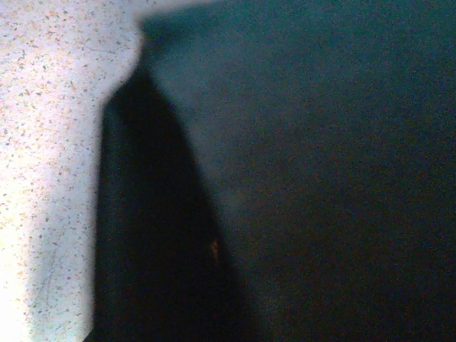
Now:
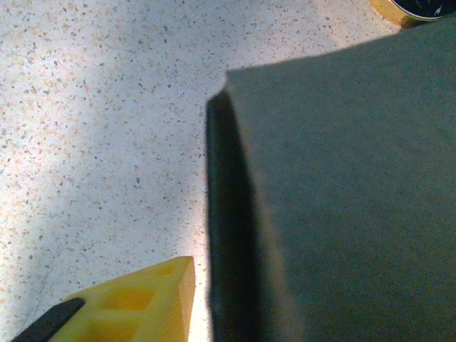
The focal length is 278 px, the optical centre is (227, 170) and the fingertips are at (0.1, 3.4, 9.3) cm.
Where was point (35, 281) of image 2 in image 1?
[46, 256]
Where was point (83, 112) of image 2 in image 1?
[72, 110]
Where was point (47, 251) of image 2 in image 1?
[53, 231]
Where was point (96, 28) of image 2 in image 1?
[77, 33]
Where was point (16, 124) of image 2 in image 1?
[15, 123]
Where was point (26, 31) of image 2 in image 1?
[15, 40]
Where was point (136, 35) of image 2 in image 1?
[114, 36]
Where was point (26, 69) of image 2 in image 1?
[19, 74]
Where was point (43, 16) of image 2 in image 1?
[28, 25]
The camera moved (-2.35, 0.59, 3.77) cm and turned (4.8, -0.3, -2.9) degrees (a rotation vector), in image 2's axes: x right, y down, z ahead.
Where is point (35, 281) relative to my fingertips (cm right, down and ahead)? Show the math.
Match in image 1: (46, 256)
Lens distortion: small
Without the rotation = (46, 256) rotated by (-4.8, 0.3, 2.9) degrees = (38, 272)
Shift in y = 272 − 281 = -9 px, too small to triangulate
Estimated depth ≈ 24.0 cm
Right of the camera ≈ -16.9 cm
Down from the camera ≈ 9.7 cm
From the fingertips = (right, down, depth) − fingertips = (-16.9, 9.7, 24.0) − (0.1, 3.4, 9.3) = (-17.0, 6.3, 14.7) cm
Between the fingers? no
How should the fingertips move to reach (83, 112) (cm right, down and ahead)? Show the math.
Match in image 1: (72, 110)
Lens distortion: small, but the point shifts too little to triangulate reliably
Estimated depth ≈ 24.0 cm
Right of the camera ≈ -12.6 cm
Down from the camera ≈ -5.0 cm
From the fingertips = (right, down, depth) − fingertips = (-12.6, -5.0, 24.0) − (0.1, 3.4, 9.3) = (-12.7, -8.4, 14.7) cm
Between the fingers? no
